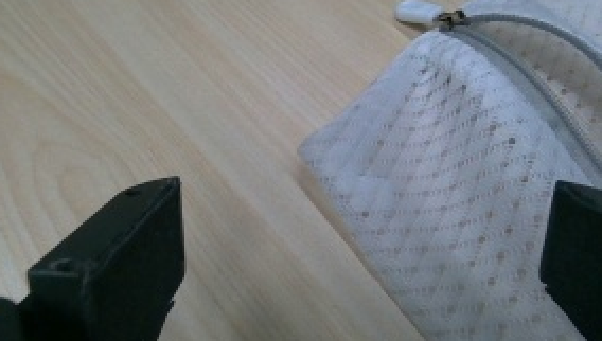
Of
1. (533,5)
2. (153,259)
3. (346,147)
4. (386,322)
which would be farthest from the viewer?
(533,5)

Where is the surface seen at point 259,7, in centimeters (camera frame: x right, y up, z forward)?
(-1.6, 6.2, 17.4)

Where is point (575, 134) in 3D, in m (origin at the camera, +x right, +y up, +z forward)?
(0.079, 0.010, 0.130)

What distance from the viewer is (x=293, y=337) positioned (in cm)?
11.5

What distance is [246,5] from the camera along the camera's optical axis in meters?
0.175

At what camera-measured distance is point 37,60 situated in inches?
6.48

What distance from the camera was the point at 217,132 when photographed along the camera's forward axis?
146mm

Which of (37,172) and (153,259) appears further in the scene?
(37,172)

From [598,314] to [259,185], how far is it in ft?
0.294

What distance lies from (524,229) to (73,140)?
0.137 m

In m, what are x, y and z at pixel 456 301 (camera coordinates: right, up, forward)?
(0.040, -0.034, 0.117)

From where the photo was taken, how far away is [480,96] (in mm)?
132

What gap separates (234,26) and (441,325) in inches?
4.83

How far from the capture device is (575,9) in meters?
0.165

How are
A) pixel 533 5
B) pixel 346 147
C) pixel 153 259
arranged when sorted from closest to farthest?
1. pixel 153 259
2. pixel 346 147
3. pixel 533 5

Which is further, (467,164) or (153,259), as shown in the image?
(467,164)

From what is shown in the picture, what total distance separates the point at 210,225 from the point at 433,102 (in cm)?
7.8

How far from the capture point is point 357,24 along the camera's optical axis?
0.168 meters

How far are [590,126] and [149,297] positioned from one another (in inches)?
5.32

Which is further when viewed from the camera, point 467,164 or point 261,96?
point 261,96

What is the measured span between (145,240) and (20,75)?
0.394ft

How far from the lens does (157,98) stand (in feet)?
0.506

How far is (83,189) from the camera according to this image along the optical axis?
0.452ft
